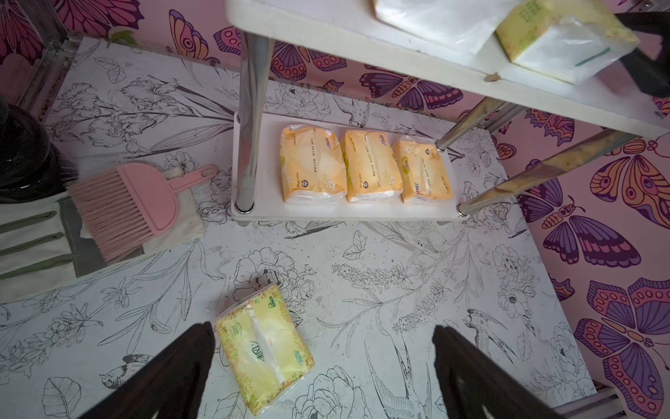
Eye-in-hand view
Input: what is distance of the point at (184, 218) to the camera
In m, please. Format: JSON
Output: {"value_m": 0.386}
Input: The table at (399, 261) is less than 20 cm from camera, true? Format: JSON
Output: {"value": false}
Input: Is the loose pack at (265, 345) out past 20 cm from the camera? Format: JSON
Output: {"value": true}
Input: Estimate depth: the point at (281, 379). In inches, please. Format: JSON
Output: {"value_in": 12.2}
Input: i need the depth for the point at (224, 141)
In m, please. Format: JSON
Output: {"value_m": 0.467}
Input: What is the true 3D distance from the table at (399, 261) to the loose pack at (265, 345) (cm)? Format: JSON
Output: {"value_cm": 30.0}
